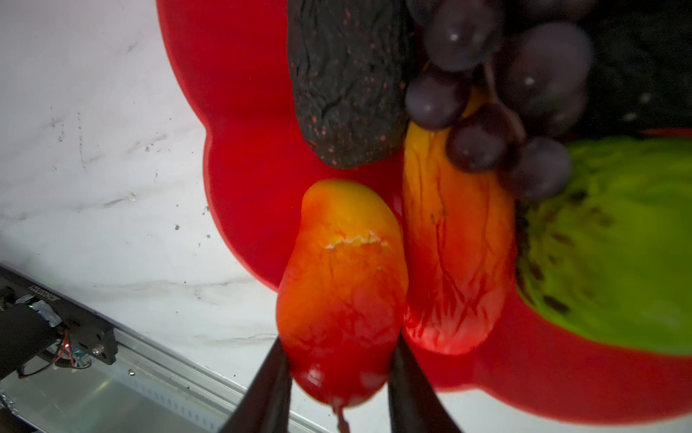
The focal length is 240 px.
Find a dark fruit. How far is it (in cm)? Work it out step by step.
Location: (351, 53)
Edges: (292, 84), (407, 84)
Size in the image = 407 - 292 = 115 px
Actual size ≈ 3.8 cm
Distance from the camera = focal length · actual size / size in the image = 240 · 3.8 / 115 = 7.9 cm
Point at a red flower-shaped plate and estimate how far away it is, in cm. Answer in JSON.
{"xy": [566, 377], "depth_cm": 10.8}
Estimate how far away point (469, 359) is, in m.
0.116
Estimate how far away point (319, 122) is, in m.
0.083
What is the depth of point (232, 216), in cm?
11.7
